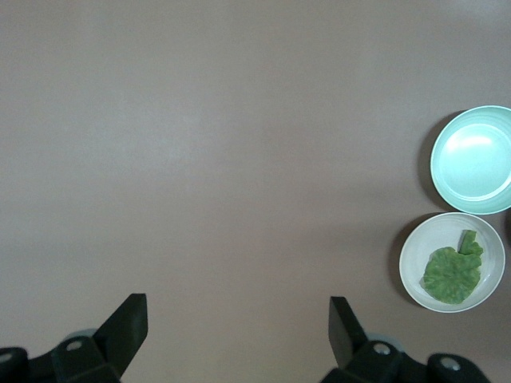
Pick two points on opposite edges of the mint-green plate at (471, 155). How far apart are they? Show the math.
Real size ~ 18.9 cm
Opposite edges: (470, 109), (470, 212)
Size in the image = 212 - 109 = 103 px
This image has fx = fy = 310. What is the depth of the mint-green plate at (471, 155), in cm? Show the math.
Distance from the camera = focal length * real size / size in the image = 310 * 18.9 / 103 = 56.9 cm
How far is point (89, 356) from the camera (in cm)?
10.4
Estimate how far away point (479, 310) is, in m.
0.618
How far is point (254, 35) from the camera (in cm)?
56.5
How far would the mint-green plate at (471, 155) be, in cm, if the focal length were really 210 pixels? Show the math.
Distance from the camera = focal length * real size / size in the image = 210 * 18.9 / 103 = 38.5 cm
